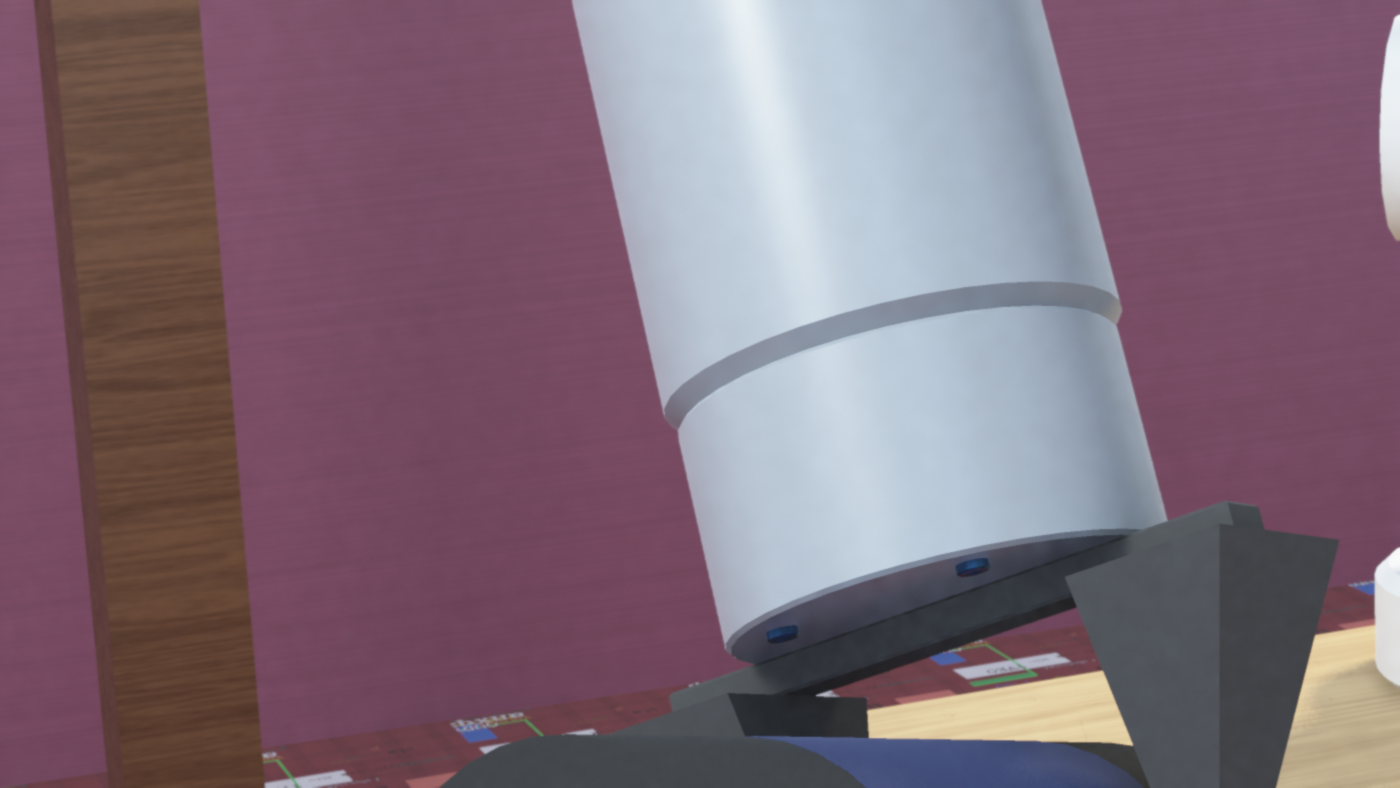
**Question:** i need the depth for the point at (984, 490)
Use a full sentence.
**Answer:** Along the camera's viewing axis, the point at (984, 490) is 0.5 metres out.

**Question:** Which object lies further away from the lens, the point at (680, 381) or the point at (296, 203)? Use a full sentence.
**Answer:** Looking at the point at (680, 381) and the point at (296, 203), the one further back is the point at (296, 203).

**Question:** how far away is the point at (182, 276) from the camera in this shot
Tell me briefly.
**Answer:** The point at (182, 276) sits 2.4 metres from the camera.

